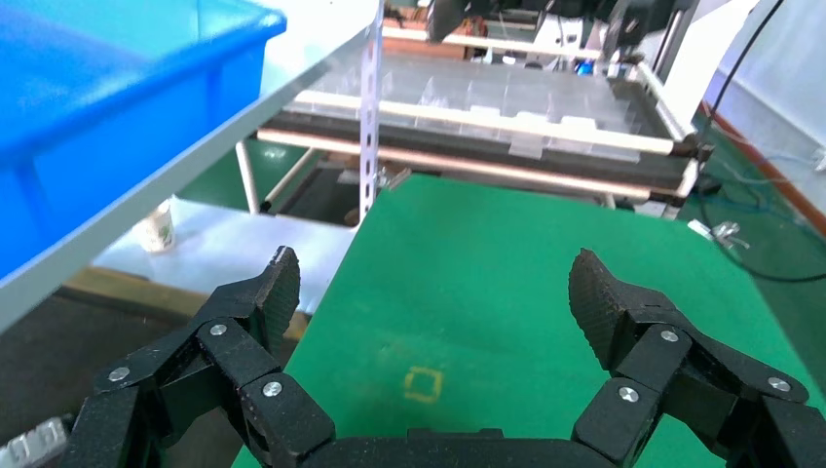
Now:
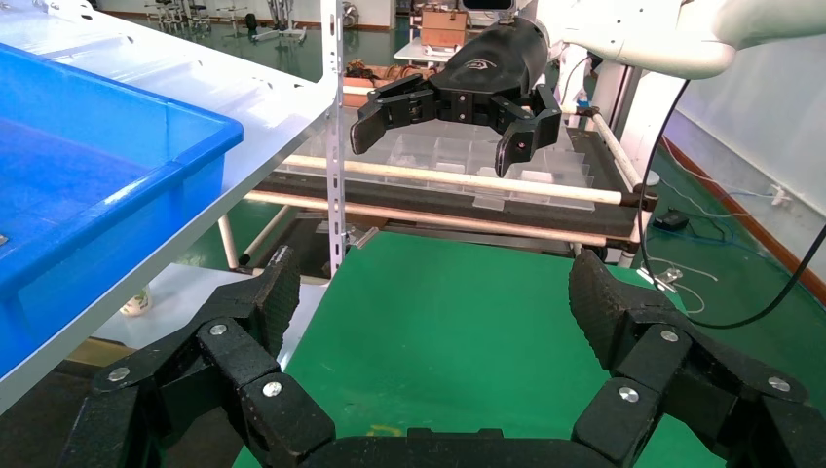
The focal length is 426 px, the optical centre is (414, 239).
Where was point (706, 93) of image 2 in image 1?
[755, 48]
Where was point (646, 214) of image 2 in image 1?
[697, 167]
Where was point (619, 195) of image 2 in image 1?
[669, 144]
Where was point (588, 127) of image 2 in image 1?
[631, 76]
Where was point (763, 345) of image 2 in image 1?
[793, 315]
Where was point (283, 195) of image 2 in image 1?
[309, 135]
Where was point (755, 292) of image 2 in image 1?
[788, 261]
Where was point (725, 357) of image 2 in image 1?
on the gripper
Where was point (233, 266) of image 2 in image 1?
[254, 211]
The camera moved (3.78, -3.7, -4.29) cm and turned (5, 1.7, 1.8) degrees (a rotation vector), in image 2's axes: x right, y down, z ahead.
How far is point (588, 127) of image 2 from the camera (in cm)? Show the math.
Match in image 1: (631, 76)
Lens distortion: small
With the camera's turn undone = (631, 76) rotated by (-5, -1.7, -1.8) degrees = (605, 113)
Parallax in x = 605 - 588 = 17 px
Pixels from centre = 605 - 414 = 191 px
Depth = (focal length · move right - pixels from centre · move ahead) / parallax = (426 · 3.78 - 191 · (-4.29)) / 17 = (1610.28 - (-819.39)) / 17 = 2429.67 / 17 = 142.9 cm
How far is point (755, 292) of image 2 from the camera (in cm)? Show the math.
Match in image 1: (788, 261)
Lens distortion: small
With the camera's turn undone = (788, 261) rotated by (-5, -1.7, -1.8) degrees = (770, 286)
Parallax in x = 770 - 755 = 15 px
Pixels from centre = 770 - 414 = 356 px
Depth = (focal length · move right - pixels from centre · move ahead) / parallax = (426 · 3.78 - 356 · (-4.29)) / 15 = (1610.28 - (-1527.24)) / 15 = 3137.52 / 15 = 209.2 cm
